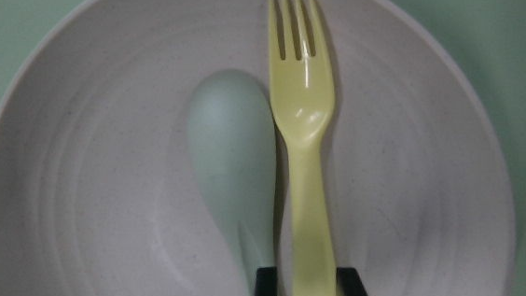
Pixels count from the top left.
need width of the spoon Answer: 3.0cm
wondering how long the spoon is Answer: 7.8cm
